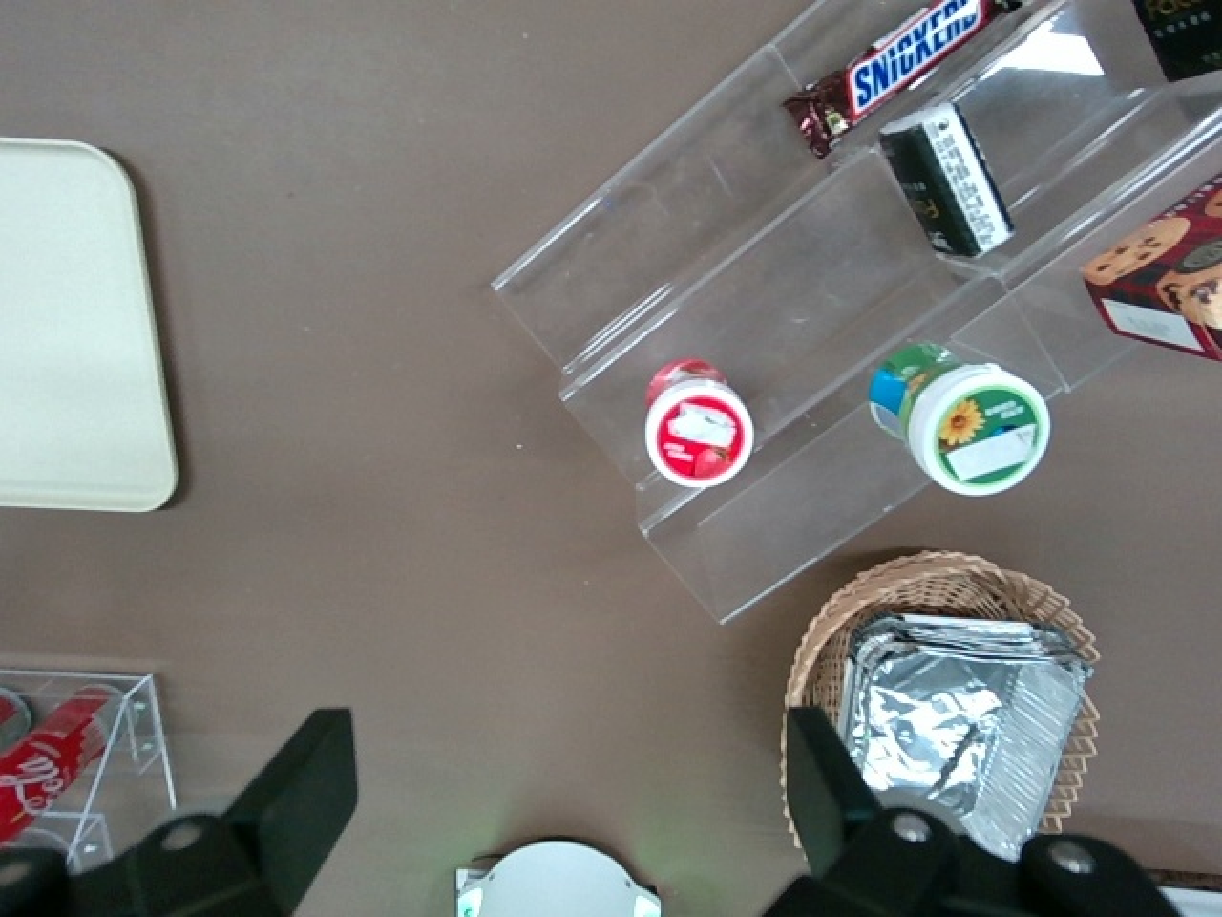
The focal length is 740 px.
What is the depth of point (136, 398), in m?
0.547
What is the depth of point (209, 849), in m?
0.094
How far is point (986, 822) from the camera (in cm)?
55.4
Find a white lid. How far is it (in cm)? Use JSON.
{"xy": [697, 425], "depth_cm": 37.3}
